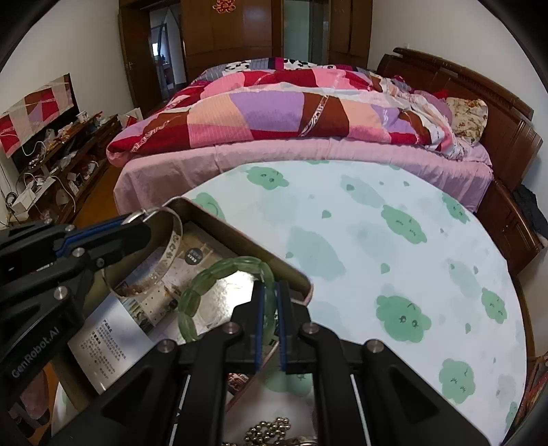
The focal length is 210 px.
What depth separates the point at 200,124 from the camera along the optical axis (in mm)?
598

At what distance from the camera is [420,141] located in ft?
2.226

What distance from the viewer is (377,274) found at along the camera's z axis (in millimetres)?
185

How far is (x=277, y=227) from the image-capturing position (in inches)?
8.75

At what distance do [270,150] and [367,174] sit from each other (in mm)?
414

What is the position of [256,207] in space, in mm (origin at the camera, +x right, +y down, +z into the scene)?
(-13, -31, 238)

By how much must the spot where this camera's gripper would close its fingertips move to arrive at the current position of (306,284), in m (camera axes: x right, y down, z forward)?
(0.026, -0.002, 0.011)

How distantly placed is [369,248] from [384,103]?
913 mm

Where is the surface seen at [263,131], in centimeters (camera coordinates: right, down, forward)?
(-1.4, -33.3, 62.4)

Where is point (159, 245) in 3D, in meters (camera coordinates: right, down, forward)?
(-0.111, 0.011, 0.194)

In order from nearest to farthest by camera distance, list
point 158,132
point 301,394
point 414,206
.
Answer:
point 301,394, point 414,206, point 158,132

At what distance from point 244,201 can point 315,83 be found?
2.838 feet

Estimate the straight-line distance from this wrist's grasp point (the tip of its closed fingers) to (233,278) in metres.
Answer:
0.061

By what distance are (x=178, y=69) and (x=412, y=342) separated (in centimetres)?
469.5

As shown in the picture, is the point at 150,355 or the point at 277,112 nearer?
the point at 150,355

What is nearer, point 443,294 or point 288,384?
point 288,384

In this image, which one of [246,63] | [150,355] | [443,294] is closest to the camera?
[150,355]

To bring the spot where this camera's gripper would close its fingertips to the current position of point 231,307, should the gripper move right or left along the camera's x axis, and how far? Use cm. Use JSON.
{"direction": "left", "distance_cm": 3.1}

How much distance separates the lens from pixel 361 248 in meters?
0.204

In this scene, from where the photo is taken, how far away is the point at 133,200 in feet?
2.187

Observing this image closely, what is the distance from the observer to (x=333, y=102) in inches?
25.40

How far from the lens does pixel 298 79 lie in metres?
0.750

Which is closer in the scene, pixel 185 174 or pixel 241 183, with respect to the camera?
pixel 241 183

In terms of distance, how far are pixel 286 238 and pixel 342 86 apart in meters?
0.955

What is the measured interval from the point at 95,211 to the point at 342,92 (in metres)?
1.671

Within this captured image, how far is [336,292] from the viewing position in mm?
178

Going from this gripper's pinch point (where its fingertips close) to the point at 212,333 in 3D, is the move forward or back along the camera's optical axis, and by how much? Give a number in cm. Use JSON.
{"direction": "back", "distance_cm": 5.5}
